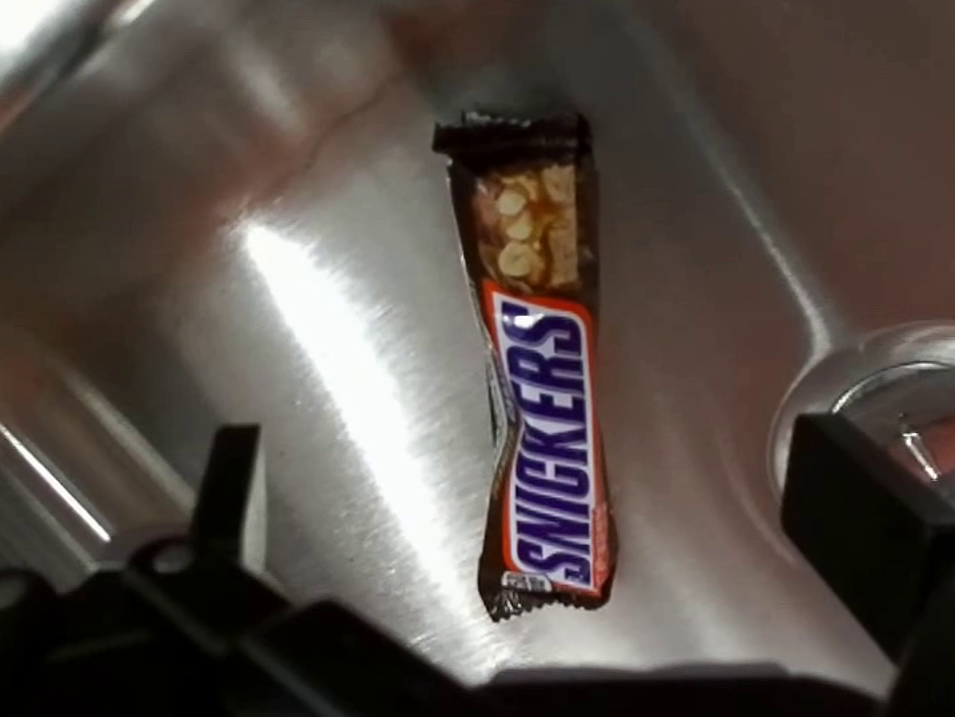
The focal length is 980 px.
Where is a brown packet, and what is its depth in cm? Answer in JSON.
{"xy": [525, 185], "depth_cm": 20.9}
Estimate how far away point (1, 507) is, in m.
0.249
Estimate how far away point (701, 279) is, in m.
0.235
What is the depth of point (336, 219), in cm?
24.2
